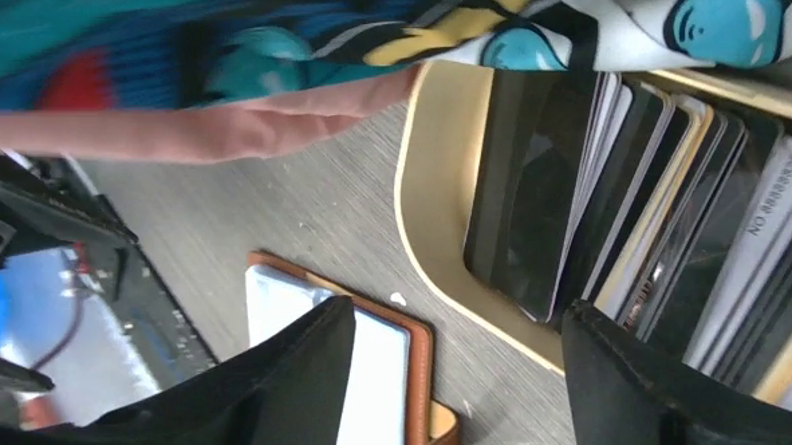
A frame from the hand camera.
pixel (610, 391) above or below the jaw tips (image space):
Below.
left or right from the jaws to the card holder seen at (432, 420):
Left.
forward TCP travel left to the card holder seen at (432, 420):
4 centimeters.
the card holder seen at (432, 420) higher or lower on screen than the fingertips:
Lower.
